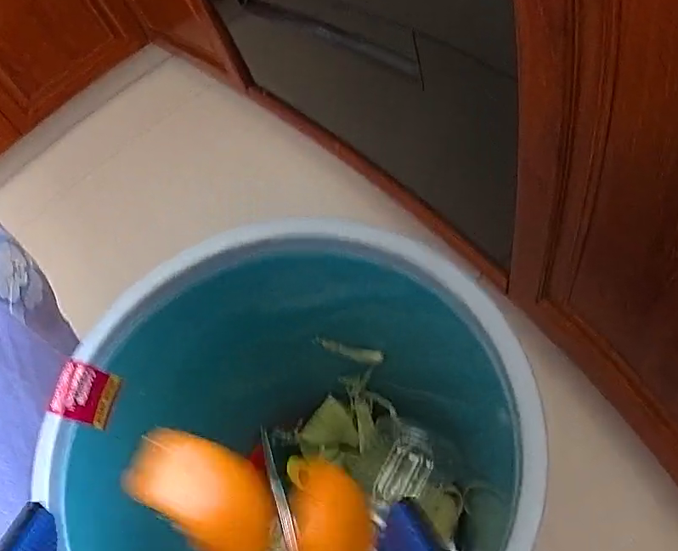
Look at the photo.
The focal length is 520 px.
the spot at <590, 350> distance to camera ... 51.0 centimetres
depth to the spot at <138, 105> ... 119.5 centimetres
the spot at <330, 196> range from camera ... 86.6 centimetres
farther object (the spot at <130, 180> | the spot at <545, 550>) ... the spot at <130, 180>
the spot at <287, 374> camera distance ... 35.5 centimetres
measured distance the spot at <130, 180> to the spot at <545, 550> ... 99.2 centimetres
